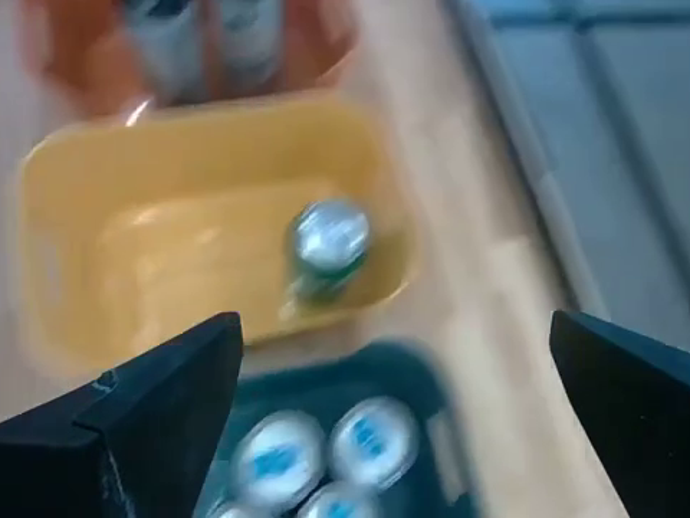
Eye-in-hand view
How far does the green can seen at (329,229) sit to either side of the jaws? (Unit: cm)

Left 3.5 cm.

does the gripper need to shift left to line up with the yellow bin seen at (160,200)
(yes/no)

Yes.

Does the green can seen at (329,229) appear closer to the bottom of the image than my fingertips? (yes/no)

No.

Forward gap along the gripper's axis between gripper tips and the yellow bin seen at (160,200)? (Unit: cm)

Approx. 34.3 cm.

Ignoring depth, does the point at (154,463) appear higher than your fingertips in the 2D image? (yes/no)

No.

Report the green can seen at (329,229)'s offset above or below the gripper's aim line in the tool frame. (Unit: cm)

Down 4.9 cm.

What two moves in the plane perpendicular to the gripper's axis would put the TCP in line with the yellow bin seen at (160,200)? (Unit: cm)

Left 20.6 cm, down 5.3 cm.

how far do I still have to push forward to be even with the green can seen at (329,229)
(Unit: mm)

Approx. 239 mm.

